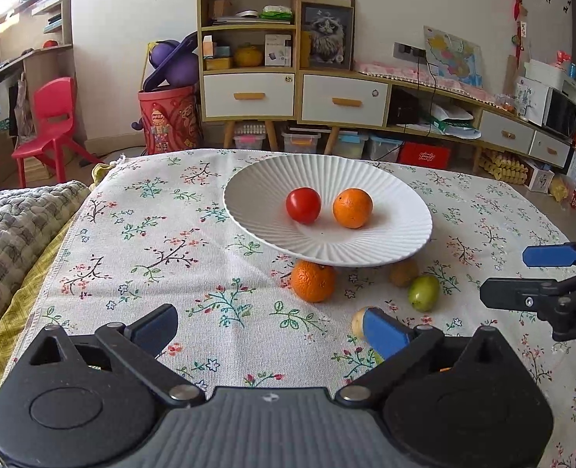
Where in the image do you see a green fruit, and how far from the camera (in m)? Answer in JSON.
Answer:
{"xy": [424, 293], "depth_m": 0.215}

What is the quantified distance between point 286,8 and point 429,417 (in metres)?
1.251

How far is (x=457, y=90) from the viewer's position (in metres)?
1.077

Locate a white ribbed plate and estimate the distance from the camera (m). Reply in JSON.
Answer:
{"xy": [264, 178], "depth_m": 0.329}

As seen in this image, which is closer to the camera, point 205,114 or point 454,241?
point 454,241

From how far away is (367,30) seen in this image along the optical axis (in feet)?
3.647

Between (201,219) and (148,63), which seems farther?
(148,63)

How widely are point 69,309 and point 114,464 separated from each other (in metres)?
0.220

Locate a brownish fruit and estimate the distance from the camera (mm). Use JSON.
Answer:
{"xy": [403, 273], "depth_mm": 238}

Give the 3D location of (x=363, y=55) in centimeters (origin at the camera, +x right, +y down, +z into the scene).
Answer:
(37.8, -87.0, 119.1)

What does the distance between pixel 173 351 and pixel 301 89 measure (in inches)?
43.25

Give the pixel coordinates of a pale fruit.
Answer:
(358, 320)

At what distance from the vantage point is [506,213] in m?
0.393

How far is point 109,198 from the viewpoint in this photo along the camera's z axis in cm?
31.2

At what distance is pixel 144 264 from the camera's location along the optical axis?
0.242m

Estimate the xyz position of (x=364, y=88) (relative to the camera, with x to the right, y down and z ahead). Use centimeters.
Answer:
(31.9, -59.4, 105.8)

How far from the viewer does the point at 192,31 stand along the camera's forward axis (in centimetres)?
105.4

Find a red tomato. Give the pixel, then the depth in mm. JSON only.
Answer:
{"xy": [303, 205], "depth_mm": 291}

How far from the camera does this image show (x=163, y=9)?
3.172ft

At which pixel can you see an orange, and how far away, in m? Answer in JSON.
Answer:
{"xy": [352, 208], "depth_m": 0.284}

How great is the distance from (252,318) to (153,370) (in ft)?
0.485

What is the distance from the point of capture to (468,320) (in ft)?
0.696

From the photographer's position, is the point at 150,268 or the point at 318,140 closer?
the point at 150,268
